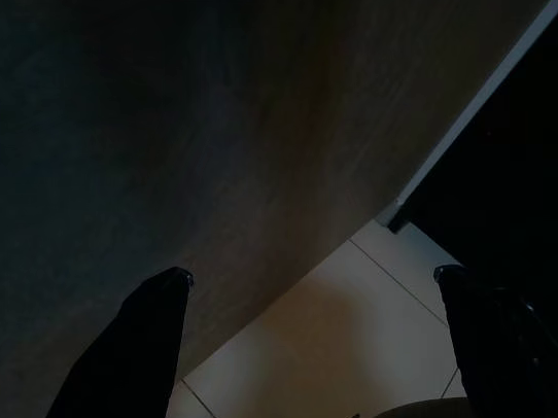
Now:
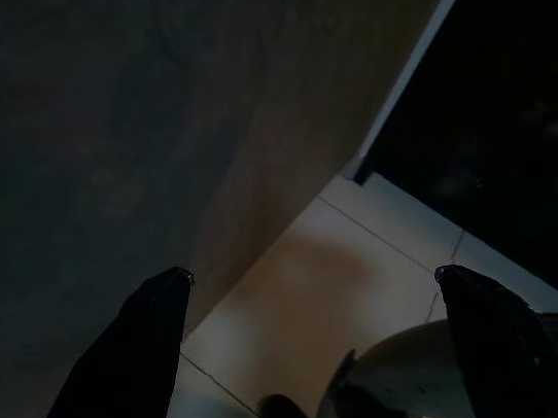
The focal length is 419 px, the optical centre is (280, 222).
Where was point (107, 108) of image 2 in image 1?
[148, 135]
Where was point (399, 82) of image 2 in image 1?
[448, 135]
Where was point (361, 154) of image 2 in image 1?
[398, 202]
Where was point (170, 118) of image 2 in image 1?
[214, 151]
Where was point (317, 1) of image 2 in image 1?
[387, 46]
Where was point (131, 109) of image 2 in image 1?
[174, 138]
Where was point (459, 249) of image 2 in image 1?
hidden
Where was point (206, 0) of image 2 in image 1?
[275, 32]
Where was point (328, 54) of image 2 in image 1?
[387, 100]
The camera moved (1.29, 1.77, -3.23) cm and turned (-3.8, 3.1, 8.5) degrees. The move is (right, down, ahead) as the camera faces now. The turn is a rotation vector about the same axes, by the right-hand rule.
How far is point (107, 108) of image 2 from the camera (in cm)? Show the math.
In image 1: (148, 135)
Lens distortion: small
Corrected for the turn = (148, 135) rotated by (3.8, -3.1, -8.5) degrees = (107, 127)
Shift in y = 127 − 108 = 19 px
Pixels from centre = 127 − 222 = -95 px
Depth = (focal length × move down − pixels from centre × move ahead) ÷ shift = (419 × 1.77 − (-95) × (-3.23)) ÷ 19 = (741.63 − 306.85) ÷ 19 = 434.78 ÷ 19 = 22.9 cm
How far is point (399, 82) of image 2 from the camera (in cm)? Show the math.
In image 1: (448, 135)
Lens distortion: small
Corrected for the turn = (448, 135) rotated by (3.8, -3.1, -8.5) degrees = (408, 85)
Shift in x = 408 − 399 = 9 px, too small to triangulate
Estimated depth ≈ 106.1 cm
